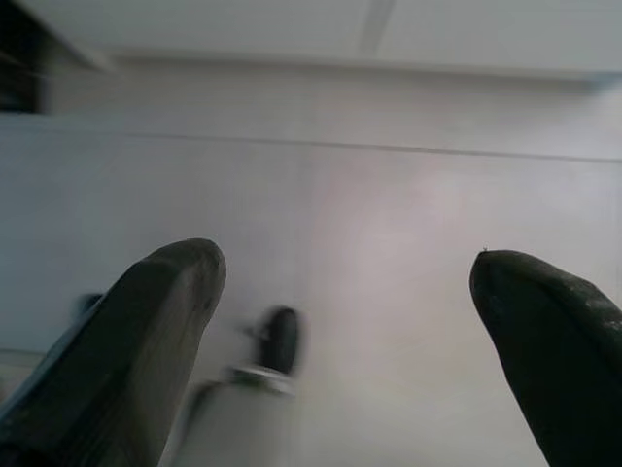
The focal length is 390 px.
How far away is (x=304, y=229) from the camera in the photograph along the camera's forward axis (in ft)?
2.099

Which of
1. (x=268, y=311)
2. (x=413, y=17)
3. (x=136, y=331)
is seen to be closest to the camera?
(x=136, y=331)

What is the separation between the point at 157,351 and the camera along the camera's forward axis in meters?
0.064

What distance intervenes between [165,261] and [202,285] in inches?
0.46

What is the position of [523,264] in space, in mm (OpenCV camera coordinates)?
(45, 7, 83)

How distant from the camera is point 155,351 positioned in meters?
0.063

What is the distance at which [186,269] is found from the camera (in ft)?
0.252

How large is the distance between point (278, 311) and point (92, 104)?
21.80 inches

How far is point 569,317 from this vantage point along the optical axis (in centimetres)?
6.7

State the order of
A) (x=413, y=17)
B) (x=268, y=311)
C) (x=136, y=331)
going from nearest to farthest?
1. (x=136, y=331)
2. (x=413, y=17)
3. (x=268, y=311)

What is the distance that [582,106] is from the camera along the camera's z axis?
705 millimetres

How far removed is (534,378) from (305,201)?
22.79 inches

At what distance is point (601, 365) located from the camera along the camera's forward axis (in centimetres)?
6.1

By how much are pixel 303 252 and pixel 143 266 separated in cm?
55.8

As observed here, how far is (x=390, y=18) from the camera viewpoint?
1.644ft

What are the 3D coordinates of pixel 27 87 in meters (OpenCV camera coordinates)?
(-0.544, -0.272, 0.752)

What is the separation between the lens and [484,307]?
9.5 centimetres

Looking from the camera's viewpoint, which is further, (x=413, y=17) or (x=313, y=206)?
(x=313, y=206)

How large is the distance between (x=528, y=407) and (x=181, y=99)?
772 millimetres

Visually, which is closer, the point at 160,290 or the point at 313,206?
the point at 160,290

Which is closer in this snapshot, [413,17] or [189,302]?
[189,302]

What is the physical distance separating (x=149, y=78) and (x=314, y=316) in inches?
21.49

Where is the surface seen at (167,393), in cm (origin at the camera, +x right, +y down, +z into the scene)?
(-2.6, 3.0, 7.1)
